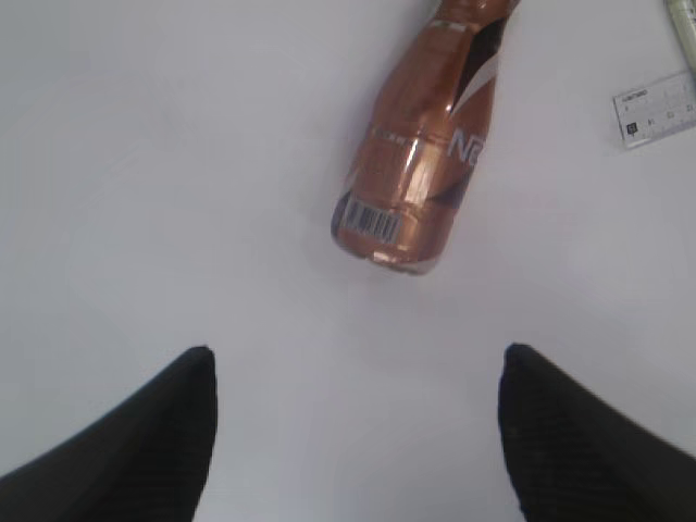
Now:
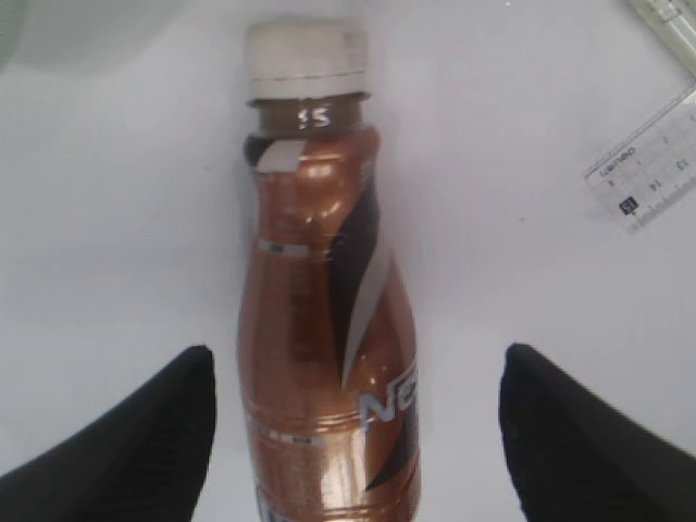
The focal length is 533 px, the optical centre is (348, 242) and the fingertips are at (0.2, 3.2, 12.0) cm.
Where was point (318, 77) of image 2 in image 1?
out of view
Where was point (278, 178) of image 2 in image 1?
out of view
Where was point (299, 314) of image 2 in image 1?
[446, 61]
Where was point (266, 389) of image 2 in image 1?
[402, 105]
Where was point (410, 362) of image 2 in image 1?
[484, 137]
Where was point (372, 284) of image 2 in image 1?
[487, 71]
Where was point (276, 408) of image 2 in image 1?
[403, 118]
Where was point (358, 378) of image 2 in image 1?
[460, 117]
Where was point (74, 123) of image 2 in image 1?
out of view
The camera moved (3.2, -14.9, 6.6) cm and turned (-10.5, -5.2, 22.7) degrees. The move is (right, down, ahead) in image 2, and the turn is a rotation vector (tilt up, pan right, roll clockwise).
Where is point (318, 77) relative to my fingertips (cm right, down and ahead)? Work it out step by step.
Match in image 1: out of view, so can't triangulate
Depth by eye ~ 12.9 cm
Right of the camera = (x - centre x) * depth / focal length = (318 - 348) * 12.9 / 533 = -0.7 cm
Down from the camera = (y - centre y) * depth / focal length = (77 - 242) * 12.9 / 533 = -4.0 cm
From the fingertips = (right, down, depth) - fingertips = (-0.7, -4.0, 12.9) - (0.2, 3.2, 12.0) = (-0.9, -7.2, 0.9) cm
Between the fingers? no
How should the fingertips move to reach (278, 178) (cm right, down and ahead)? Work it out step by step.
Match in image 1: out of view, so can't triangulate
Depth by eye ~ 13.6 cm
Right of the camera = (x - centre x) * depth / focal length = (278 - 348) * 13.6 / 533 = -1.8 cm
Down from the camera = (y - centre y) * depth / focal length = (178 - 242) * 13.6 / 533 = -1.6 cm
From the fingertips = (right, down, depth) - fingertips = (-1.8, -1.6, 13.6) - (0.2, 3.2, 12.0) = (-2.0, -4.8, 1.6) cm
Between the fingers? no
